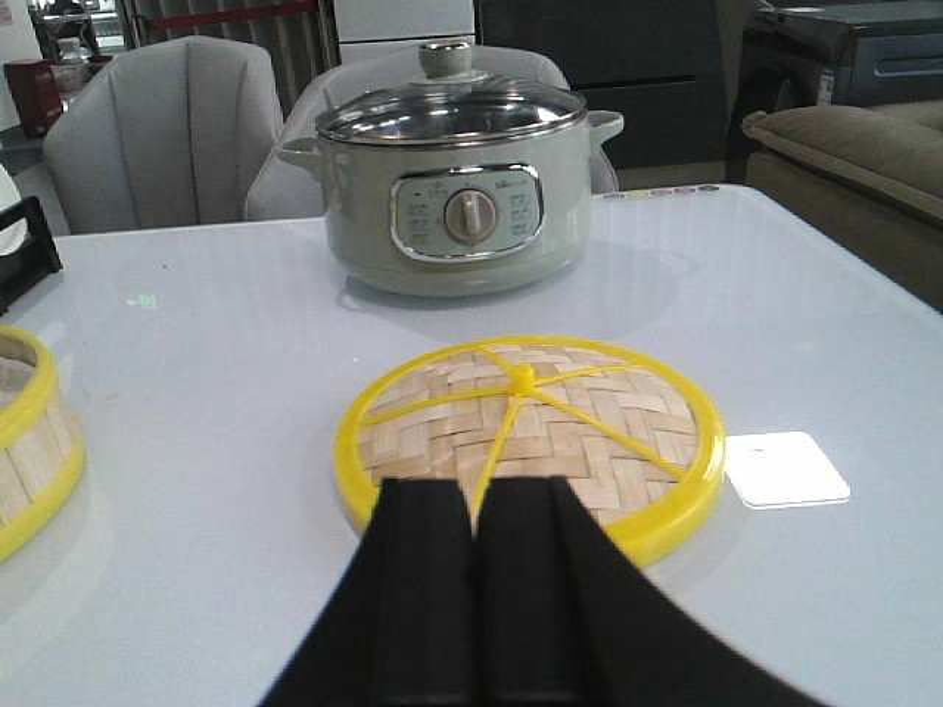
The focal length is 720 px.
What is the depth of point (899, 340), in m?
0.52
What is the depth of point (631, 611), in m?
0.08
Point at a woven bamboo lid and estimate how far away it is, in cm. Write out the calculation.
Position in the image: (600, 416)
Opposite edges: (345, 418), (721, 466)
Size in the image = √((721 - 345)² + (466 - 418)²) = 379 px
Physical size ≈ 21.3 cm
Depth = focal length × physical size / size in the image = 720 × 21.3 / 379 = 40.5 cm
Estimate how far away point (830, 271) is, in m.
0.64
